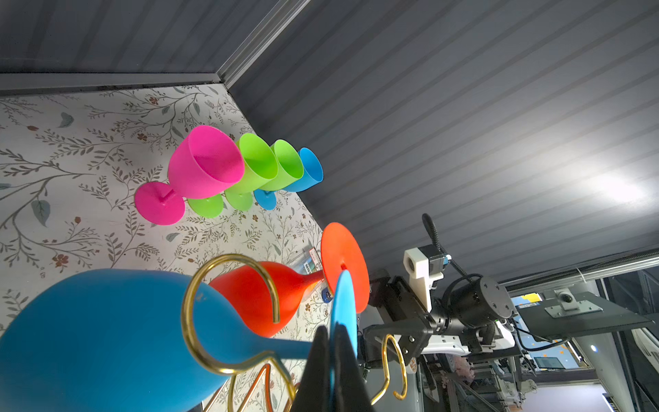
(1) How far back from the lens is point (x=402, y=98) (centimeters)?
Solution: 61.8 centimeters
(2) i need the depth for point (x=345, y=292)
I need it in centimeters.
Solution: 10.4 centimeters
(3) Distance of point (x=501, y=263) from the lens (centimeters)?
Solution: 75.2 centimeters
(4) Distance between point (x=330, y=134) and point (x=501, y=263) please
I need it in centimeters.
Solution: 67.7 centimeters
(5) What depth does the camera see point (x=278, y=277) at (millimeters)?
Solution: 229 millimeters
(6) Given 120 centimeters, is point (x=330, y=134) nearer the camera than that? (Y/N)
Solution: Y
